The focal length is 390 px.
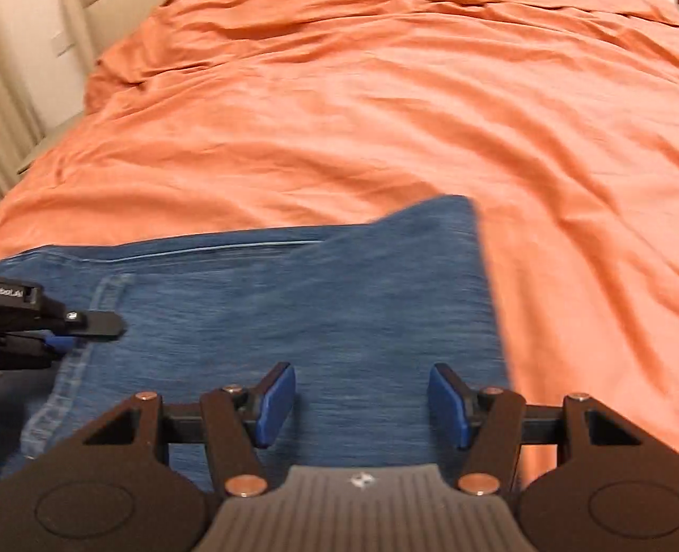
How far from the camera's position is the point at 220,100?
1.830 ft

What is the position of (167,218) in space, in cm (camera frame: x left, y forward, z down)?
(17.0, 36.2, -5.6)

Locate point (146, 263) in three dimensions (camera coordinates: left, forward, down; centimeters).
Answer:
(17.1, 31.9, -1.1)

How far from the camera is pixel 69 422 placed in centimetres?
22.2

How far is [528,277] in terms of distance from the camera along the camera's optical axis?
211 mm

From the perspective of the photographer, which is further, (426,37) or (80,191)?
(426,37)

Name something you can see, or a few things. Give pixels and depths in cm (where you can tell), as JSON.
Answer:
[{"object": "orange bedcover", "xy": [422, 105], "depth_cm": 38.5}, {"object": "jeans", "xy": [284, 311]}]

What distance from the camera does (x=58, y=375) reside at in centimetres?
25.3

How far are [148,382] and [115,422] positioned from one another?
170mm

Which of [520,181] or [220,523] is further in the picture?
[520,181]

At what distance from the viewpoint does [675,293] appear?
0.569 ft

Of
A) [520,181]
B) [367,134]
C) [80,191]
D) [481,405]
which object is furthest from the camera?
[80,191]

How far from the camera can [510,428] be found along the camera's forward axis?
2.86 inches

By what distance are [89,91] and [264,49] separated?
66.1 cm

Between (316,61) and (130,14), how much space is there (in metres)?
0.990

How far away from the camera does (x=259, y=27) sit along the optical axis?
0.748 meters

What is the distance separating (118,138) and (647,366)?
751 millimetres

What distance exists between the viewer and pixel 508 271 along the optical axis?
0.221 m
